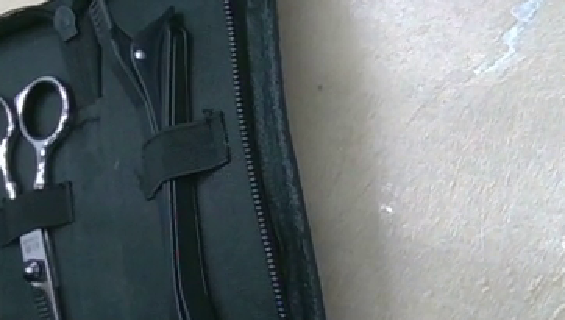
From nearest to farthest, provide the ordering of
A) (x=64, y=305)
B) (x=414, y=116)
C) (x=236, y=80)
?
(x=236, y=80)
(x=414, y=116)
(x=64, y=305)

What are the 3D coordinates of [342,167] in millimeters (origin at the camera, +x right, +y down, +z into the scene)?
(18, 3, 215)

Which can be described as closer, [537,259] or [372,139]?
[537,259]

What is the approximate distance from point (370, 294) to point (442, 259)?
23mm

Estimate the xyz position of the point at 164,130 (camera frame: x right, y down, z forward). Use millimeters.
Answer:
(-36, -9, 206)

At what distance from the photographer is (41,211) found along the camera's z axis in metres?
0.253

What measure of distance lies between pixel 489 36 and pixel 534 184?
44 millimetres

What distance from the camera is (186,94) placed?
0.212 meters

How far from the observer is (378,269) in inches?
8.03

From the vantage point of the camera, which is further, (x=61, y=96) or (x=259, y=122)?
(x=61, y=96)

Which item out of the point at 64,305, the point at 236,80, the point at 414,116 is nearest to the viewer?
the point at 236,80

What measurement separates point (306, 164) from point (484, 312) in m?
0.071

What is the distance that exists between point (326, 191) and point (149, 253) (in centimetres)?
6.4

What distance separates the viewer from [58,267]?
24.9cm

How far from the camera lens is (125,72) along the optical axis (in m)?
0.215

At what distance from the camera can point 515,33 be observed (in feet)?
0.657

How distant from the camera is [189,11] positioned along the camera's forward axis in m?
0.217

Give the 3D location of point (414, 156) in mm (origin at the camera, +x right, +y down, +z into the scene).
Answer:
(38, 0, 206)

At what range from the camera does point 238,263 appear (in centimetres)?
19.4

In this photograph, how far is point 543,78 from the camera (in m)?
0.195

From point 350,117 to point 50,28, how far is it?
0.130 m

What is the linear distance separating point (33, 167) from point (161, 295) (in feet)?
0.273

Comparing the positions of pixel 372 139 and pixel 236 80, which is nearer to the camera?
pixel 236 80
